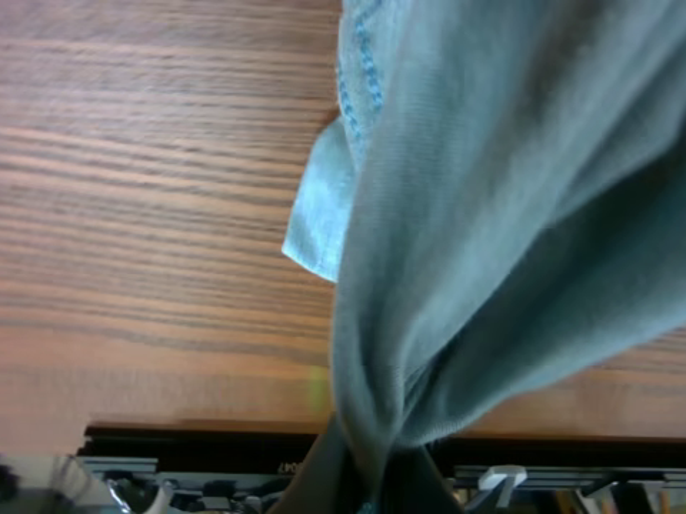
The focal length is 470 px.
Question: In this image, which is closer: the point at column 167, row 400 or the point at column 105, row 297?
Answer: The point at column 105, row 297

Question: Pick the nearer of the point at column 632, row 106 and the point at column 199, row 334.
Answer: The point at column 632, row 106

Question: What's the distance to the point at column 257, row 277 from the camera position? A rough figure will do.
Answer: 7 inches

Question: So how far away from us is the point at column 513, row 414 in this picture? A rough figure will do.
Answer: 11 inches

